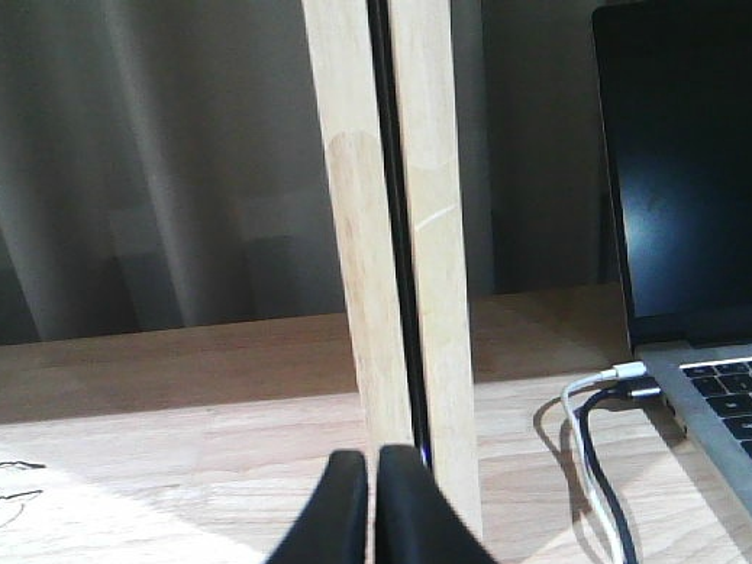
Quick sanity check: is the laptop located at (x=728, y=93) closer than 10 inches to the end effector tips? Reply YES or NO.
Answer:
NO
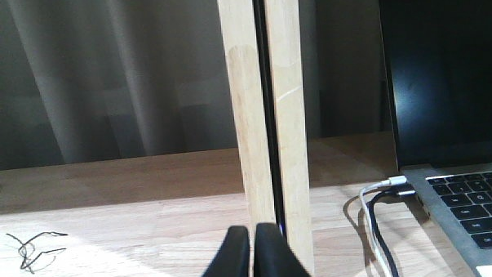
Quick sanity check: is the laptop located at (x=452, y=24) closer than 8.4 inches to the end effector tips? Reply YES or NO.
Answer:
NO
